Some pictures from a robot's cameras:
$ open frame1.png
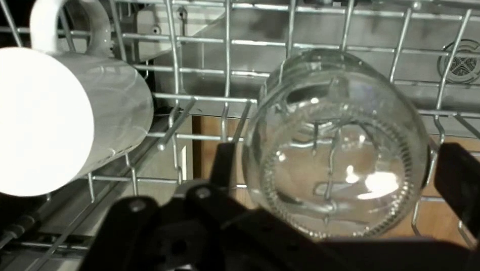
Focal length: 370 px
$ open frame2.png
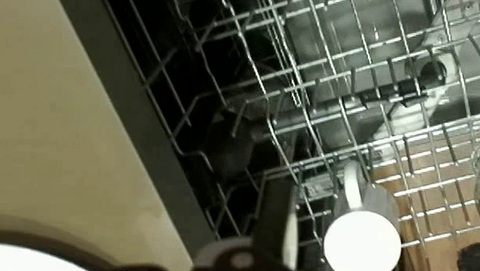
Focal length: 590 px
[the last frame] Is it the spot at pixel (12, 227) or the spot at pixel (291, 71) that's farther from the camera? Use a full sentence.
Depth comparison of the spot at pixel (12, 227) and the spot at pixel (291, 71): the farther is the spot at pixel (291, 71).

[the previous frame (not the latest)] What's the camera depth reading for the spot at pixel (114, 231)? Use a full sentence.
Judging by eye, the spot at pixel (114, 231) is 10.0 centimetres from the camera.

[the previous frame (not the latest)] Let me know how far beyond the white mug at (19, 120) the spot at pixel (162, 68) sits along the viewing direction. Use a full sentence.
Subtracting the depth of the white mug at (19, 120) from that of the spot at pixel (162, 68) gives 8.6 centimetres.

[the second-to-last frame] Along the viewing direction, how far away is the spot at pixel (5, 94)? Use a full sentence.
From where the picture was taken, the spot at pixel (5, 94) is about 20.9 centimetres away.

